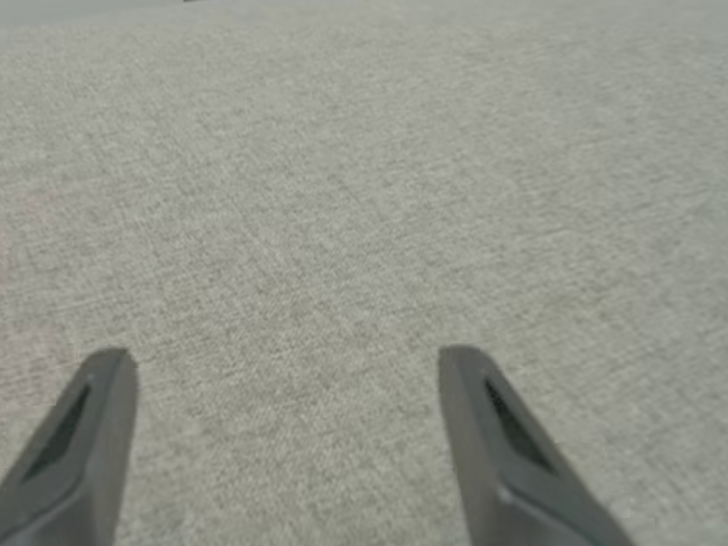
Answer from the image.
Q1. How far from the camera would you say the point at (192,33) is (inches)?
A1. 11in.

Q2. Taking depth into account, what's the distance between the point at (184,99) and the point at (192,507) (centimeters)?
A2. 14cm.

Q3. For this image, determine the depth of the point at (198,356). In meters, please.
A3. 0.15m.

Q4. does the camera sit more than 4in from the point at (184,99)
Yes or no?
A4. Yes.

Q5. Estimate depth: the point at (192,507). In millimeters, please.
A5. 123mm.

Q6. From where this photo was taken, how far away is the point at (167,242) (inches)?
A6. 7in.

